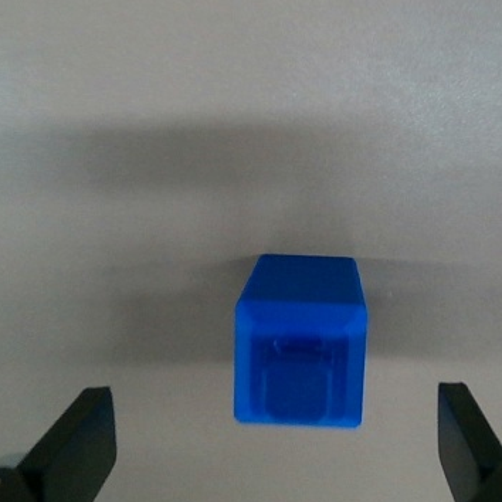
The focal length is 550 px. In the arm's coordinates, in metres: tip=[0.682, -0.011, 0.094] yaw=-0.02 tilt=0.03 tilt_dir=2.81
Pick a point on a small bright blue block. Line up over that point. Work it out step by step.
Small bright blue block: at (298, 342)
Spot straight below the gripper: (287, 349)
Offset right in the image ~ 0.003 m
Offset up in the image ~ 0.002 m
Image right, in the arm's axes = (cos(yaw), sin(yaw)) = (cos(-0.02), sin(-0.02)) = (1.000, -0.020)
Image up, in the arm's axes = (-sin(yaw), cos(yaw)) = (0.020, 1.000)
Move = offset right * image right + offset up * image up = 0.003 * (1.000, -0.020) + 0.002 * (0.020, 1.000) = (0.003, 0.002) m
Target = tip + move = (0.682, -0.011) + (0.003, 0.002) = (0.685, -0.009) m
Distance to move = sqrt(0.003**2 + 0.002**2) = 0.004 m
Already lined up (within 0.02 m)? 0.004 < 0.02, so yes
